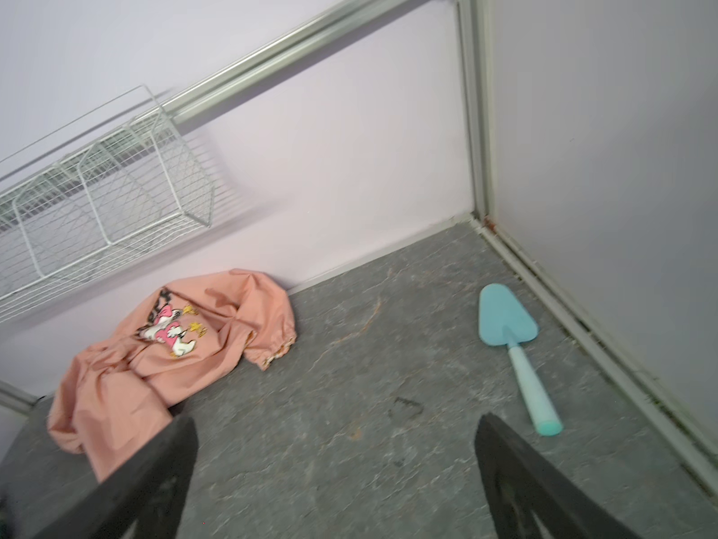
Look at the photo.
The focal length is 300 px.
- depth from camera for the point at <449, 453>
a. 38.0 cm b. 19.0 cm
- a
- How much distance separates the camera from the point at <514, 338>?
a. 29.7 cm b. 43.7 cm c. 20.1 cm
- b
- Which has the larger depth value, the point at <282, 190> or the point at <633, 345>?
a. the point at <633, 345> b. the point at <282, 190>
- b
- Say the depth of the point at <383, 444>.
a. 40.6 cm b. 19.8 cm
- a
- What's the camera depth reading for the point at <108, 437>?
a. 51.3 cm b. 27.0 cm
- a
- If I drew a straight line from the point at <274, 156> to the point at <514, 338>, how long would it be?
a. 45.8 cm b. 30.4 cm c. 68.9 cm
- a
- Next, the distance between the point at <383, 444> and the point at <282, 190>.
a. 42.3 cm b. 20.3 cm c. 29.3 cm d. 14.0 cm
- a
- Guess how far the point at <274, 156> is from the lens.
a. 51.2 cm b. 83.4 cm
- a
